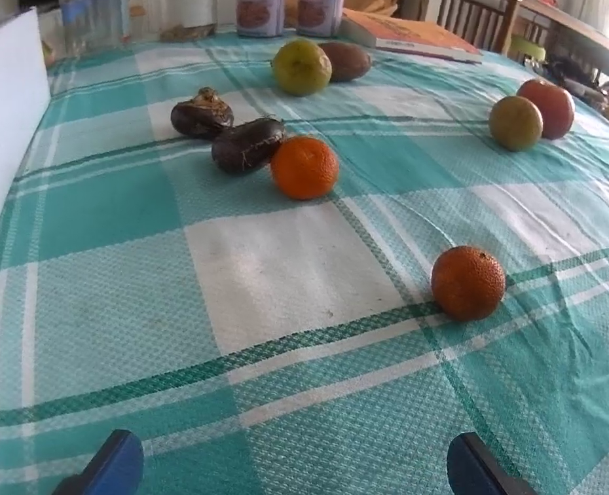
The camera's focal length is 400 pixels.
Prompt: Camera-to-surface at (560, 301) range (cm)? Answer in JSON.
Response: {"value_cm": 17.9}

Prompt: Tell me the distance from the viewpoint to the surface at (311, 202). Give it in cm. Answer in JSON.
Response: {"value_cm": 21.2}

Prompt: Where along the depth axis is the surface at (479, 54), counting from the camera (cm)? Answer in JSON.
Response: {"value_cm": 55.7}

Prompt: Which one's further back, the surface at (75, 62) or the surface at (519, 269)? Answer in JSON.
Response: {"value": "surface at (75, 62)"}

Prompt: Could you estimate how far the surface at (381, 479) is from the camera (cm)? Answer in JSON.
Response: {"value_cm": 10.8}

